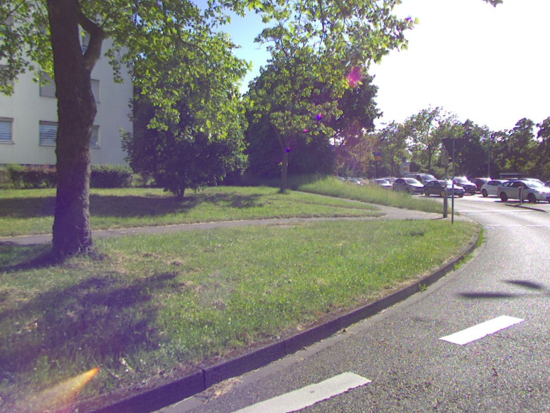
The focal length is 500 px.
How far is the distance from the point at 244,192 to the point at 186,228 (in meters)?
12.7

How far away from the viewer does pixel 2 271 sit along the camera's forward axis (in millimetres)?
6948

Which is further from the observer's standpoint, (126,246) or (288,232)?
(288,232)

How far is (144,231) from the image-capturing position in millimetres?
12263

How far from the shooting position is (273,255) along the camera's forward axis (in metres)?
9.08

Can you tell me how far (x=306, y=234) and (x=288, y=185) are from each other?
73.6 ft

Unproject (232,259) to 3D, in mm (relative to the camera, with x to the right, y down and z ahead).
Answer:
(-735, 863, 8469)

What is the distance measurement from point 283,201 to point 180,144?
19.3 feet

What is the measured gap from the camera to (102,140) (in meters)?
30.8

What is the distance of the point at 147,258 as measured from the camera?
818 centimetres

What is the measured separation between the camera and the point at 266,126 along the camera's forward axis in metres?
39.8

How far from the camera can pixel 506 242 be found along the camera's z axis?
12995 mm

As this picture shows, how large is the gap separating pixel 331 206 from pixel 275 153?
763 inches

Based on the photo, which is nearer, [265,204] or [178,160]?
[178,160]

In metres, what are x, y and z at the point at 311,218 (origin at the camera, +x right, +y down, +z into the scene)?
(1.28, 0.40, 17.62)

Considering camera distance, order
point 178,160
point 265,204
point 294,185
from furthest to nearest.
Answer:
point 294,185 > point 265,204 > point 178,160

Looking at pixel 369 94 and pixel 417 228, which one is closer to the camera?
pixel 417 228

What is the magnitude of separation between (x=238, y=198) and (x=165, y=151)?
13.3 ft

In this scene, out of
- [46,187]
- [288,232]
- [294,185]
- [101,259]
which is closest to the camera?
[101,259]

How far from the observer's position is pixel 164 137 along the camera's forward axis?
21.5m

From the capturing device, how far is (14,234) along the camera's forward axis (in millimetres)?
11873

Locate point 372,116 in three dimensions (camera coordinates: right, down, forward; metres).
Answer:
(8.57, -7.71, 44.01)

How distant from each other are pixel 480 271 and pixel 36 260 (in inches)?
291
